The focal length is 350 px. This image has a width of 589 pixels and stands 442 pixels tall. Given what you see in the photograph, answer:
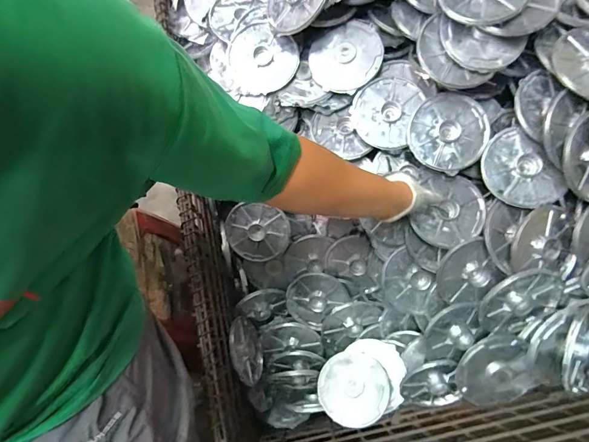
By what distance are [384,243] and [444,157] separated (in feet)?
0.630

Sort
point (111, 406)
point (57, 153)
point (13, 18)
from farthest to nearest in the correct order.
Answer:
1. point (111, 406)
2. point (57, 153)
3. point (13, 18)

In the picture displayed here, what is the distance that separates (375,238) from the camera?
69.9cm

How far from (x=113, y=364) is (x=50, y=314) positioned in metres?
0.111

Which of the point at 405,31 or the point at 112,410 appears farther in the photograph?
the point at 405,31

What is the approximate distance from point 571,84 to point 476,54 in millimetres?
146

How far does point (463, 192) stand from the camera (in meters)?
0.662

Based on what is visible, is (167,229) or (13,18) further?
(167,229)

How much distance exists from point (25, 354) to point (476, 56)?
71.4cm

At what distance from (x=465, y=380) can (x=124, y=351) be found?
54.4cm

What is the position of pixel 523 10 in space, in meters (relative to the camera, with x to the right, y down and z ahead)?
(0.359, -0.329, 0.553)

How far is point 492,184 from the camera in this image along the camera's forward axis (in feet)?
2.022

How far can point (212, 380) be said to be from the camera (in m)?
0.567

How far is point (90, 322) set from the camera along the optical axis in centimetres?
38.0

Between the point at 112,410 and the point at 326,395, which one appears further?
the point at 326,395

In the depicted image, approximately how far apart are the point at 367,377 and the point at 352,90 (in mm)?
571

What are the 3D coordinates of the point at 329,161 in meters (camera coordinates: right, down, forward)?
(0.042, -0.073, 0.431)

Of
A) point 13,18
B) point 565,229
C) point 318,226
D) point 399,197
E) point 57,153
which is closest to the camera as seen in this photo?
point 13,18

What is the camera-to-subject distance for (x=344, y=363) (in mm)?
744

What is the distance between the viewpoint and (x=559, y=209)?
0.593 meters

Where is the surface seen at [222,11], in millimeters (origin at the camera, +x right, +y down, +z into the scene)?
(-152, -442, 746)

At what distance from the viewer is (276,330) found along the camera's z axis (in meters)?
0.814

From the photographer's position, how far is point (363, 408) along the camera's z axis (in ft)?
2.248
